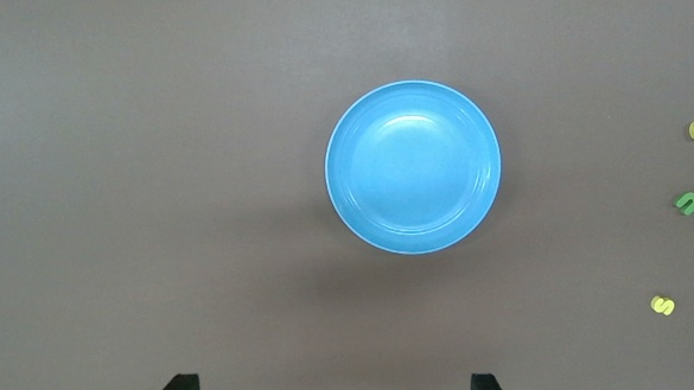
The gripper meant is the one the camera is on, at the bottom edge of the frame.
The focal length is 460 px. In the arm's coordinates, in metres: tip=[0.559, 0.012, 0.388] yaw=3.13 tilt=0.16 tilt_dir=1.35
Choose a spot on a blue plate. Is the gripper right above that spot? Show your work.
Blue plate: at (413, 160)
Spot straight below the gripper: (367, 183)
Error right in the image: about 0.054 m
Error up in the image: about 0.026 m
Image right, in the arm's axes = (cos(yaw), sin(yaw)) = (cos(3.13), sin(3.13)) = (-1.000, 0.012)
Image up, in the arm's axes = (-sin(yaw), cos(yaw)) = (-0.012, -1.000)
Move = error right * image right + error up * image up = 0.054 * (-1.000, 0.012) + 0.026 * (-0.012, -1.000) = (-0.054, -0.025) m
New position = tip + move = (0.559, 0.012) + (-0.054, -0.025) = (0.505, -0.013) m
Distance to move = sqrt((-0.054)^2 + (-0.025)^2) = 0.060 m
Lined up (within 0.02 m)? 0.060 >= 0.02, so no
